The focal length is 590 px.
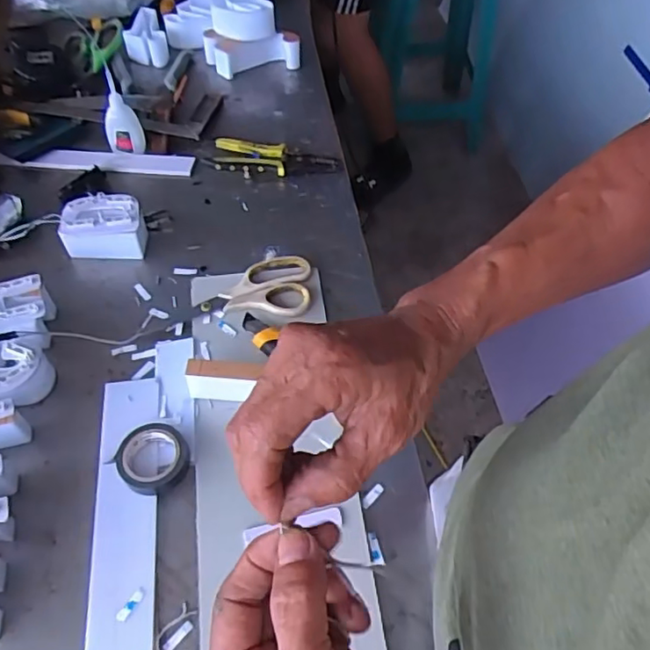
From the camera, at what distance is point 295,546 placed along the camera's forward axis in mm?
262

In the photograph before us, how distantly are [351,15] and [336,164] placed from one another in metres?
0.872

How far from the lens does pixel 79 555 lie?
0.486 meters

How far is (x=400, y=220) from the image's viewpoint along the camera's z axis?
177.0 centimetres

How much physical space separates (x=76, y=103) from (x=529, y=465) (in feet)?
2.513

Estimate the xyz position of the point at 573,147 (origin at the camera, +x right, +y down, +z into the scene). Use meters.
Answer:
(0.798, -0.572, 1.899)

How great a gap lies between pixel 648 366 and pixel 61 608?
0.451 metres

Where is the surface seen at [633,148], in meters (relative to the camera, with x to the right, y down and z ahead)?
(0.186, -0.106, 0.355)

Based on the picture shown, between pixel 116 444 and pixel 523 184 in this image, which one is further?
pixel 523 184

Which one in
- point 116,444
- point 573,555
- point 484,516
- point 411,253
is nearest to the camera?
point 573,555

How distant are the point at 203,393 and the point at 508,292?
32.9 cm

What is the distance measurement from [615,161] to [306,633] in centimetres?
31.1

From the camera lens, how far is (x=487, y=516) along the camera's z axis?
1.017ft

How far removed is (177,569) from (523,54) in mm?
1845

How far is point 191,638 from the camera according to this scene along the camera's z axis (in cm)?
44.9

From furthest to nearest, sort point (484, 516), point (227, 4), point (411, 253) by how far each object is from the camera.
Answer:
point (411, 253), point (227, 4), point (484, 516)

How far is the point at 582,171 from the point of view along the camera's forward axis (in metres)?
0.363

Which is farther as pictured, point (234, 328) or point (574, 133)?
point (574, 133)

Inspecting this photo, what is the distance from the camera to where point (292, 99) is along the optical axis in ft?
2.798

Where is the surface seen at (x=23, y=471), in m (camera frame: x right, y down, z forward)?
(-0.270, 0.131, 0.529)

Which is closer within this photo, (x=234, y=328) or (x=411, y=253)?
(x=234, y=328)

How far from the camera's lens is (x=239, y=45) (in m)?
0.851

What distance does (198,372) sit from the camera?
53.1 cm
